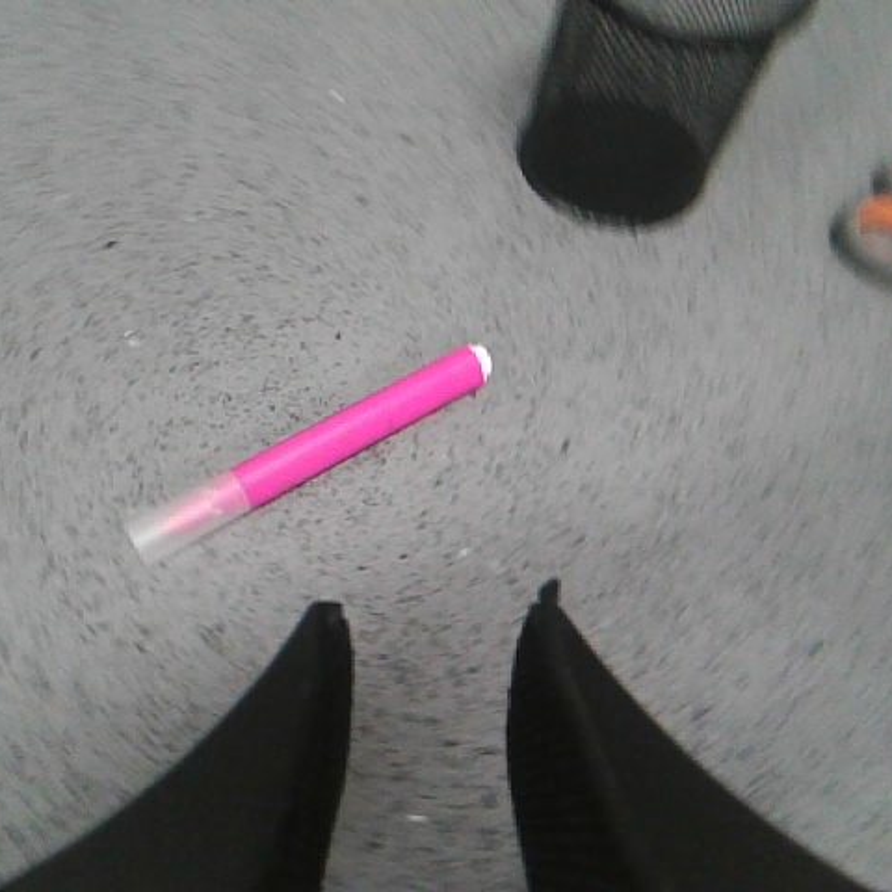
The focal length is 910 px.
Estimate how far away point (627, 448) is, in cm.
32.6
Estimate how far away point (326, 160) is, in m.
0.38
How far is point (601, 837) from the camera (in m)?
0.07
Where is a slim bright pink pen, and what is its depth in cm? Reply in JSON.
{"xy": [301, 456], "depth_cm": 29.6}
